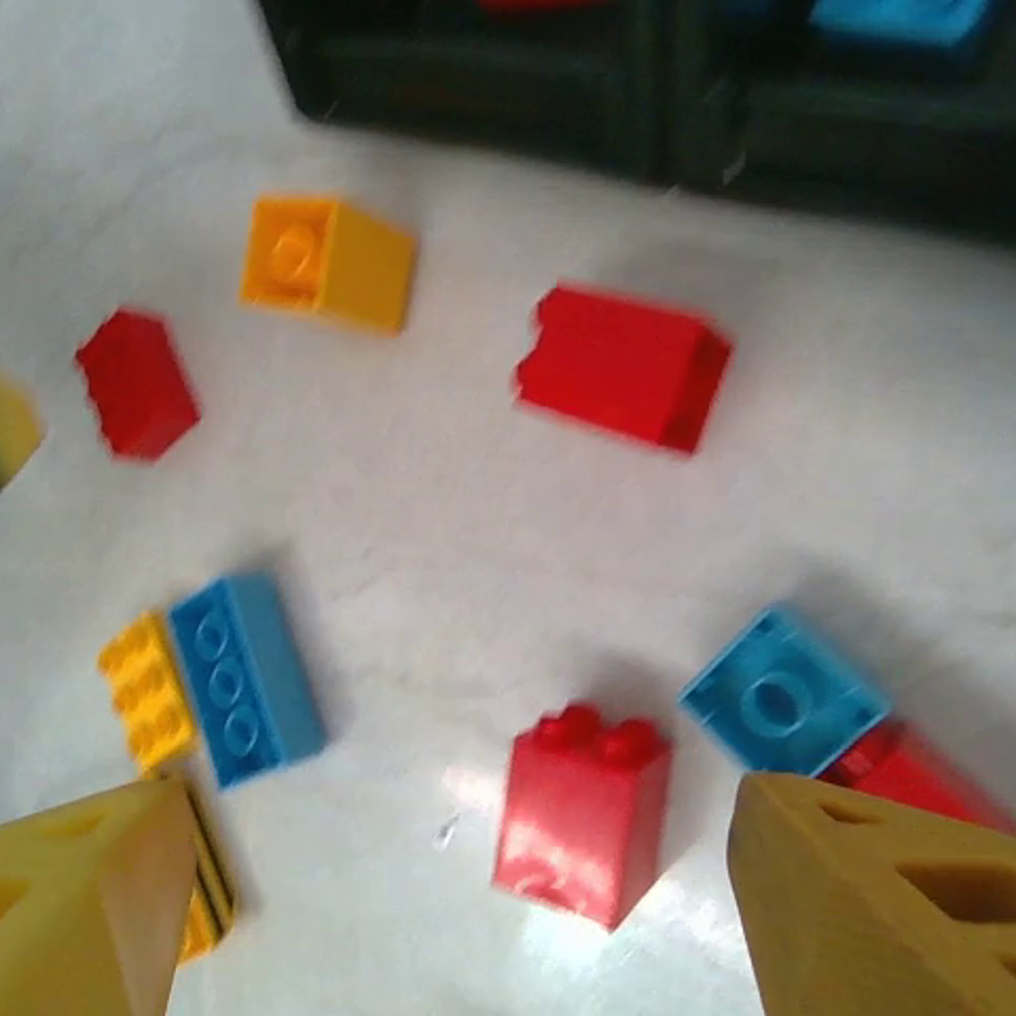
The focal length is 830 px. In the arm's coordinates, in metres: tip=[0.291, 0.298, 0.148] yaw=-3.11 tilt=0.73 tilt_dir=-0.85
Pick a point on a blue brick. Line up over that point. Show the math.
Blue brick: at (782, 697)
Going straight down, the gripper lands at: (703, 698)
Offset right in the image ≈ 0.017 m
Offset up in the image ≈ 0.001 m
Image right, in the arm's axes = (cos(yaw), sin(yaw)) = (cos(-3.11), sin(-3.11)) = (-1.000, -0.032)
Image up, in the arm's axes = (-sin(yaw), cos(yaw)) = (0.032, -1.000)
Move = offset right × image right + offset up × image up = 0.017 × (-1.000, -0.032) + 0.001 × (0.032, -1.000) = (-0.017, -0.002) m
Target = tip + move = (0.291, 0.298) + (-0.017, -0.002) = (0.274, 0.296) m
Distance to move = √((-0.017)² + (-0.002)²) = 0.017 m
Lined up before moving (within 0.02 m)? 0.017 < 0.02, so yes
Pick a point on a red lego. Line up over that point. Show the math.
Red lego: at (578, 841)
Going straight down, the gripper lands at: (703, 698)
Offset right in the image ≈ -0.027 m
Offset up in the image ≈ -0.033 m
Image right, in the arm's axes = (cos(yaw), sin(yaw)) = (cos(-3.11), sin(-3.11)) = (-1.000, -0.032)
Image up, in the arm's axes = (-sin(yaw), cos(yaw)) = (0.032, -1.000)
Move = offset right × image right + offset up × image up = -0.027 × (-1.000, -0.032) + (-0.033) × (0.032, -1.000) = (0.026, 0.034) m
Target = tip + move = (0.291, 0.298) + (0.026, 0.034) = (0.317, 0.332) m
Distance to move = √(0.026² + 0.034²) = 0.043 m
Lined up before moving (within 0.02 m)? 0.043 ≥ 0.02, so no
